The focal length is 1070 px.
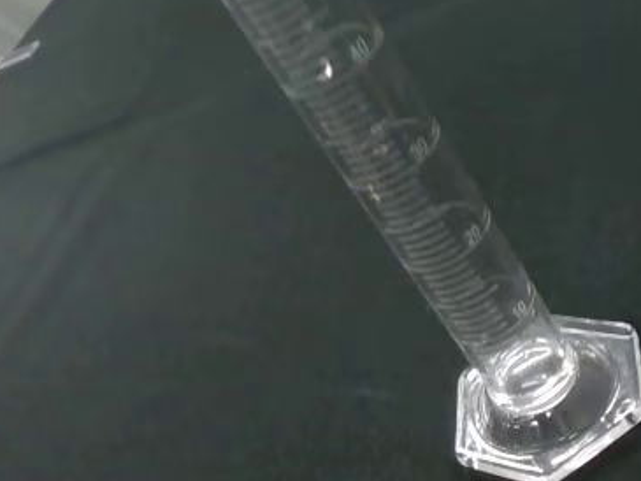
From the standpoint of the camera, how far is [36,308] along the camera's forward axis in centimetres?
54.2

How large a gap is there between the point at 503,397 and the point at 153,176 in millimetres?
320

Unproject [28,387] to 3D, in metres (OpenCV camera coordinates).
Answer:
(-0.131, 0.066, 0.488)

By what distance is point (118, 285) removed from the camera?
51.3 centimetres

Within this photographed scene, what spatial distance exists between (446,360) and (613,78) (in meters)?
0.141

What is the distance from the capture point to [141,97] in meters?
0.676

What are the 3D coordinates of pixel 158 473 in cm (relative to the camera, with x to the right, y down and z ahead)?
(-5.9, 8.5, 39.1)

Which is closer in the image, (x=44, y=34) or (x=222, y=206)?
(x=222, y=206)

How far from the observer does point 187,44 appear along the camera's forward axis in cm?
69.9

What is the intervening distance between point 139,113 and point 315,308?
28.7 centimetres

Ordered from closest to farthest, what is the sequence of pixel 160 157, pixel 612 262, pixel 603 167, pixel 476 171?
1. pixel 612 262
2. pixel 603 167
3. pixel 476 171
4. pixel 160 157

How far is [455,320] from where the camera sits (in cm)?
28.3

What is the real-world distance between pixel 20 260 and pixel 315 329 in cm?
25.0

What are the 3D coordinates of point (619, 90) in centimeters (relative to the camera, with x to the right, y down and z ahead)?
(11.4, -5.7, 40.8)

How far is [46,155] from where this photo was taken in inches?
27.21

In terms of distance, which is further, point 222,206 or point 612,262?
point 222,206

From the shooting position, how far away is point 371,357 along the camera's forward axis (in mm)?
374

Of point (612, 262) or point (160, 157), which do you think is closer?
point (612, 262)

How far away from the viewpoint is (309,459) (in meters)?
0.353

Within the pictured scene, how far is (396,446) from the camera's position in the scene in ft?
1.100

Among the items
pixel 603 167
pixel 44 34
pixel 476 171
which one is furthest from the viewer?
pixel 44 34

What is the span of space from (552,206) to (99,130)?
370 millimetres

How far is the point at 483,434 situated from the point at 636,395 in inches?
1.80
